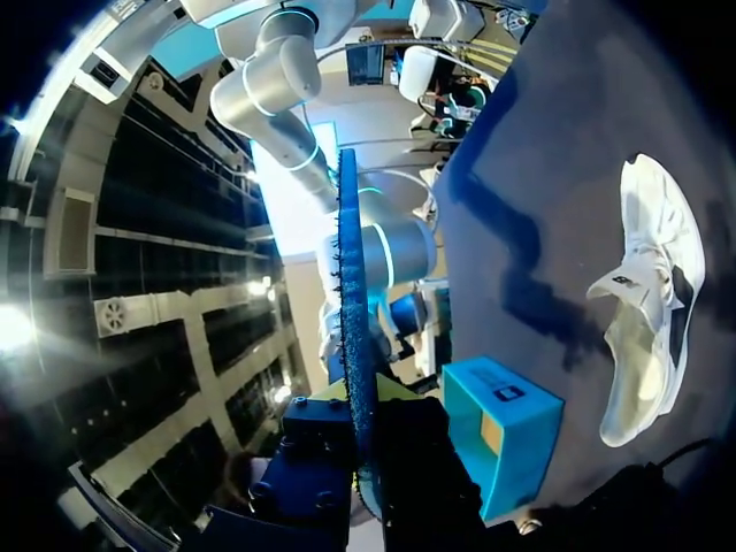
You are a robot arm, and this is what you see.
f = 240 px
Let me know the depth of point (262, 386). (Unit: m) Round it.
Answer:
About 4.77m.
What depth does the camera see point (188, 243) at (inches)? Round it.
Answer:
About 134in.
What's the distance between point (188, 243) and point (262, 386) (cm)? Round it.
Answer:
About 343cm.
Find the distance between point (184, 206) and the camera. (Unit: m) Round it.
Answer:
About 3.31m.
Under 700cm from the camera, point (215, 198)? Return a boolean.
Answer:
True
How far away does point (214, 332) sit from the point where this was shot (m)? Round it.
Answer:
About 3.79m.
